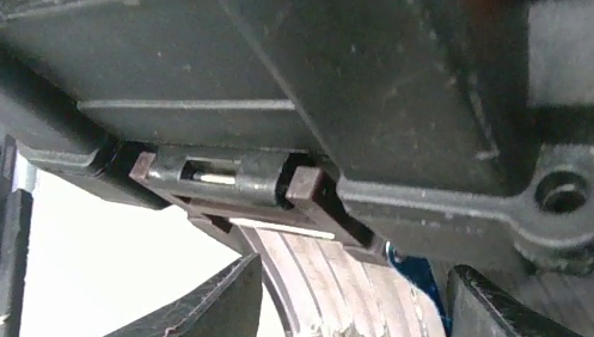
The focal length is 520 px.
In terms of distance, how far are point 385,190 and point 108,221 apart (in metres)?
0.266

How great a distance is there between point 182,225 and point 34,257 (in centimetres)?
12.2

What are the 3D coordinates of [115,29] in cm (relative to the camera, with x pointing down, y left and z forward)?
(-2.2, 2.9, 9.0)

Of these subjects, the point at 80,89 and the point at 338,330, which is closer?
the point at 80,89

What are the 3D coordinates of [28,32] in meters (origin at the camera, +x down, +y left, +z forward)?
(-0.025, 0.049, 0.105)

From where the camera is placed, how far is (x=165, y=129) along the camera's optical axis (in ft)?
0.369

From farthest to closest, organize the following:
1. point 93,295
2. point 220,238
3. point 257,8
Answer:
point 93,295 > point 220,238 > point 257,8

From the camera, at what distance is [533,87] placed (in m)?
0.060

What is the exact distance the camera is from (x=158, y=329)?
93 mm

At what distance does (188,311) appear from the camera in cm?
10.2

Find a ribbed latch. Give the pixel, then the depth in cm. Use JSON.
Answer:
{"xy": [362, 313], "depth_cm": 14.8}

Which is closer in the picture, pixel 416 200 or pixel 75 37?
pixel 416 200

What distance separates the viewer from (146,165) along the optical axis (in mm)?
124

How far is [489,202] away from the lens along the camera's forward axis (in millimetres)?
66

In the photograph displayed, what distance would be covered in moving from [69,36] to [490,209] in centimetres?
7.9

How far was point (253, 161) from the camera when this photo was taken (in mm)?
102

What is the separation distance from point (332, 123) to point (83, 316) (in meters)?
0.257

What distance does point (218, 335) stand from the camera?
0.342 ft
